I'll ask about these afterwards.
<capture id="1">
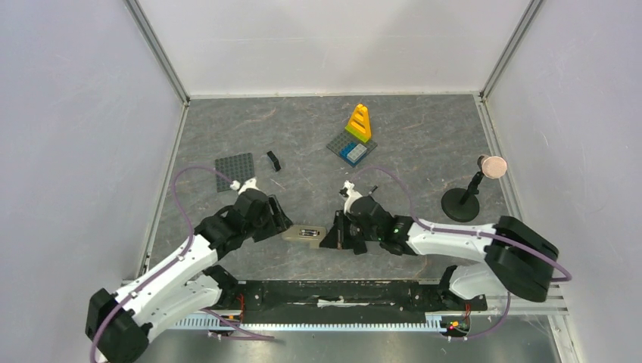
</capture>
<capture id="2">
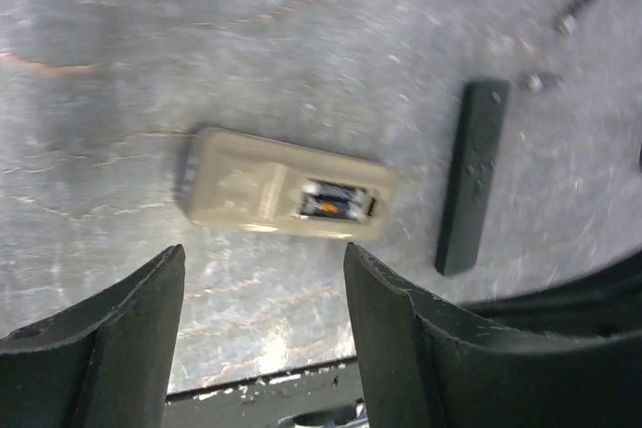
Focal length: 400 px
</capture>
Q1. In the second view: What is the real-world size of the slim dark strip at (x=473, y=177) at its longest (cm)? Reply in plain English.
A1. About 15.1 centimeters, I think.

